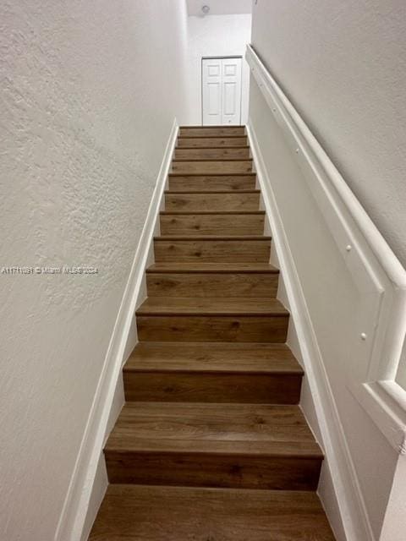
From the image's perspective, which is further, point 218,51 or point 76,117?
point 218,51

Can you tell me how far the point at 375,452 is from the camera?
26.0 inches

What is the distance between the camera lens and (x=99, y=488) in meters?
0.91

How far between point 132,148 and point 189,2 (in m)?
4.43

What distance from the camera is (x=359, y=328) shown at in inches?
27.7

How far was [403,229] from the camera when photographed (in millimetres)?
592

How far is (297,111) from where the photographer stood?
122cm

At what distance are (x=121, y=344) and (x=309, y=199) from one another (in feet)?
3.32

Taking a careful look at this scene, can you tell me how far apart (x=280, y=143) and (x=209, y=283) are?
2.97 feet

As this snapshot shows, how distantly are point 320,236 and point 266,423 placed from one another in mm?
755

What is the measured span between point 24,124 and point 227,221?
135 cm

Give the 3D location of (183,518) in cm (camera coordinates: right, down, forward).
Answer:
(-6, 80, 87)

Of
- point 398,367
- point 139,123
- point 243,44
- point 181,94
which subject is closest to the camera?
point 398,367

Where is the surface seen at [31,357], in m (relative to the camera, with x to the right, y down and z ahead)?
(-0.40, 0.20, 0.63)

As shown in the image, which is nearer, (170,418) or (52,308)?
(52,308)

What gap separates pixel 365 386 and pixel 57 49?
119 cm

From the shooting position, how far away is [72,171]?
2.68 feet

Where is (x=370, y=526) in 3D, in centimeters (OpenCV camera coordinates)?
(42, 65, 68)

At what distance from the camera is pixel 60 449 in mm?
749

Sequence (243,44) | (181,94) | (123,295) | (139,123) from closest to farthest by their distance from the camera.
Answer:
(123,295), (139,123), (181,94), (243,44)

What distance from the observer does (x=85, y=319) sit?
0.89 m

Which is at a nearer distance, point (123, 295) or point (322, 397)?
point (322, 397)

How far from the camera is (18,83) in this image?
1.95ft
